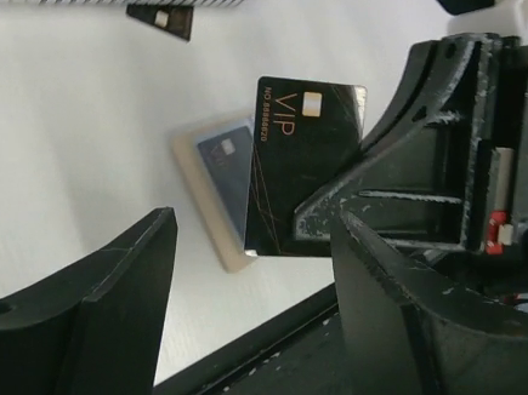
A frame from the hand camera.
- I need to center on the thin black VIP card @ column 307, row 137. Shift left or right?
= right
- How far does the hand need to go straight ahead to be even with the thin black VIP card @ column 307, row 137 in centimeters? Digits only.
= 7.2
